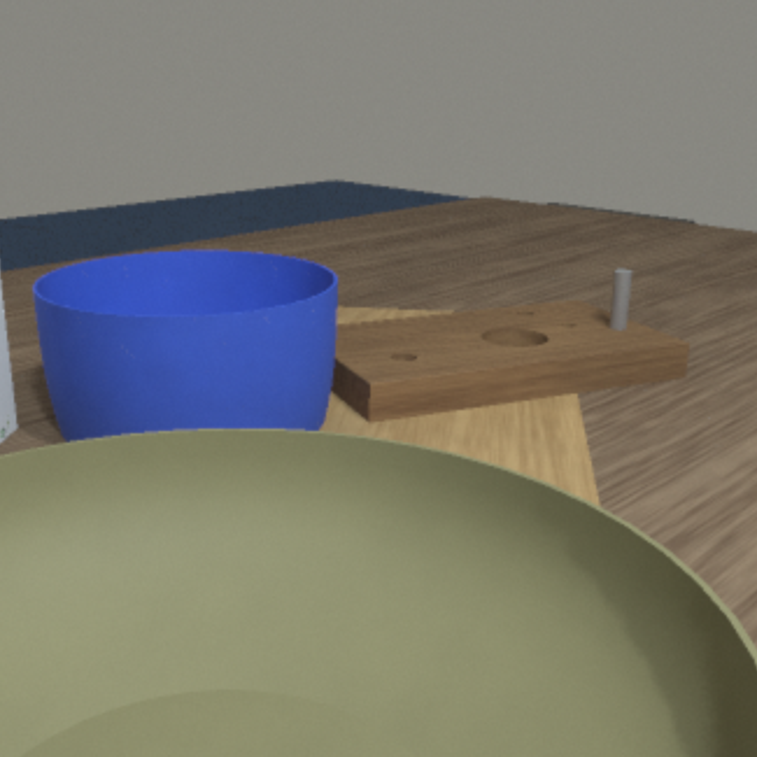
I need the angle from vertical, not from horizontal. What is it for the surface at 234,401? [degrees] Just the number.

5

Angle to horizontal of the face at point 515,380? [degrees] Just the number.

90

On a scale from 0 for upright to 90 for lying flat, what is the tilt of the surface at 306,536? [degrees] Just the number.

41

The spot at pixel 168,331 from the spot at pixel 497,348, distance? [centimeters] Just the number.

21

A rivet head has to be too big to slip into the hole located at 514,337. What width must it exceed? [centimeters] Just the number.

4

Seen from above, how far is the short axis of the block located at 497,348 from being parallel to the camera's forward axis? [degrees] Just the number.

24

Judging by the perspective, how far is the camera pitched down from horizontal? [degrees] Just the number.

18

